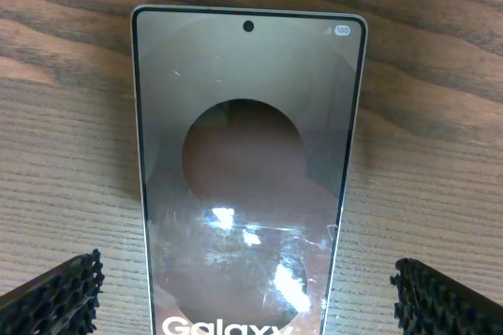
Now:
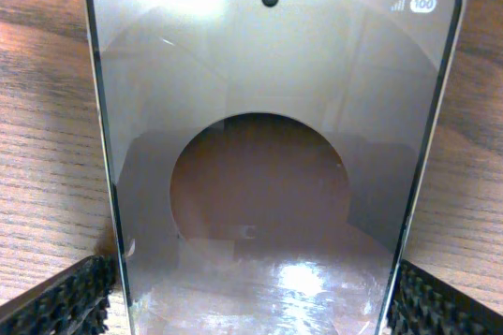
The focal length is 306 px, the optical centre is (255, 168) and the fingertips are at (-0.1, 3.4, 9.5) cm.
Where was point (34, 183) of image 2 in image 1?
[80, 155]
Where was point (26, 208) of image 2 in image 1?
[73, 174]
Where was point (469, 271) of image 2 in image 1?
[399, 220]
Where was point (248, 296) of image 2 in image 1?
[237, 236]
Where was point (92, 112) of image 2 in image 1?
[128, 102]
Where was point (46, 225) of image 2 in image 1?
[86, 187]
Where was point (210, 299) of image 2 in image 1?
[209, 240]
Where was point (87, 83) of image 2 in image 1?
[126, 82]
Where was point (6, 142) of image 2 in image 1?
[63, 124]
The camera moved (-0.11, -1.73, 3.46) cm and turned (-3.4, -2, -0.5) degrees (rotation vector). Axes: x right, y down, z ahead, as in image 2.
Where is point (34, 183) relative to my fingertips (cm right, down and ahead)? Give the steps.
Match in image 1: (80, 155)
Lens distortion: small
With the camera's turn undone = (80, 155) rotated by (3.4, 2, 0.5) degrees = (93, 136)
Parallax in x = 93 - 34 = 59 px
Pixels from centre = 93 - 255 = -162 px
Depth = (focal length × move right - pixels from centre × move ahead) / parallax = (306 × (-0.11) - (-162) × 3.46) / 59 = (-33.66 - (-560.52)) / 59 = 526.86 / 59 = 8.9 cm
Right of the camera ≈ -6.6 cm
Down from the camera ≈ 0.5 cm
From the fingertips = (right, down, depth) - fingertips = (-6.6, 0.5, 8.9) - (-0.1, 3.4, 9.5) = (-6.5, -2.9, -0.6) cm
Between the fingers? no
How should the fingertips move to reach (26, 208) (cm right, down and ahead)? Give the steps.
Match in image 1: (73, 174)
Lens distortion: small
With the camera's turn undone = (73, 174) rotated by (3.4, 2, 0.5) degrees = (87, 154)
Parallax in x = 87 - 26 = 61 px
Pixels from centre = 87 - 255 = -168 px
Depth = (focal length × move right - pixels from centre × move ahead) / parallax = (306 × (-0.11) - (-168) × 3.46) / 61 = (-33.66 - (-581.28)) / 61 = 547.62 / 61 = 9.0 cm
Right of the camera = (x - centre x) × depth / focal length = (26 - 255) × 9.0 / 306 = -6.7 cm
Down from the camera = (y - centre y) × depth / focal length = (208 - 168) × 9.0 / 306 = 1.2 cm
From the fingertips = (right, down, depth) - fingertips = (-6.7, 1.2, 9.0) - (-0.1, 3.4, 9.5) = (-6.6, -2.2, -0.5) cm
Between the fingers? no
